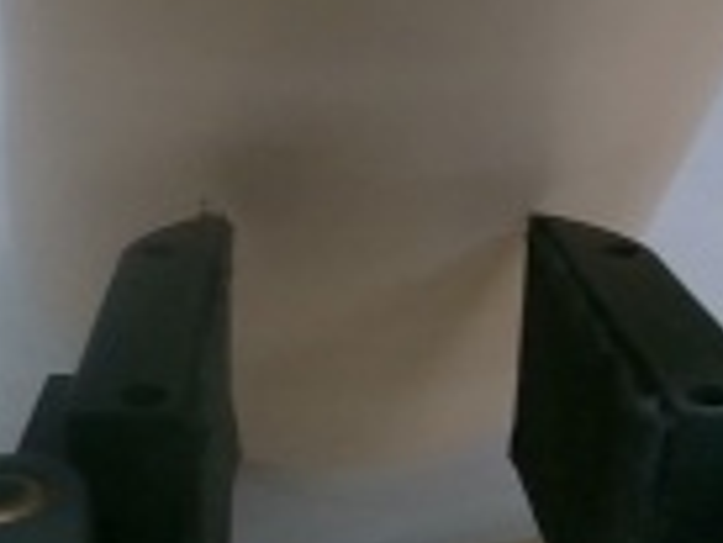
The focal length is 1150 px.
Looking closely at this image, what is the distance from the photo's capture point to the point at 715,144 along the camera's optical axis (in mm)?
203

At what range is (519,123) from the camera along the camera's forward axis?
9.3 centimetres

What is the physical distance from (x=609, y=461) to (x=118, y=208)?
0.179 feet

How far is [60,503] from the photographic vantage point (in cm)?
6.9

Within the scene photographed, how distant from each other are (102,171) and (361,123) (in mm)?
31

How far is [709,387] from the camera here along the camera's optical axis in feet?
0.254

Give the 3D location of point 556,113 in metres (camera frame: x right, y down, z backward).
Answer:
(0.016, -0.013, -0.095)

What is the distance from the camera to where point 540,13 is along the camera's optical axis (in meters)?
0.099

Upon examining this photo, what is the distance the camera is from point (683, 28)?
0.110 m

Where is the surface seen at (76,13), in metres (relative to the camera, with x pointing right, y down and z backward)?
(-0.024, -0.021, -0.092)

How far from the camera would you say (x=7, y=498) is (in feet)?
0.230

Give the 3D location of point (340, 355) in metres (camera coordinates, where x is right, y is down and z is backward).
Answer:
(-0.002, 0.009, -0.121)

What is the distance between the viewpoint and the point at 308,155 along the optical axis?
0.306ft

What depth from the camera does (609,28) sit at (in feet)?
0.339

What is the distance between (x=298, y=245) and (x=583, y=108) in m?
0.027

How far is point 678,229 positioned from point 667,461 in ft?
0.395
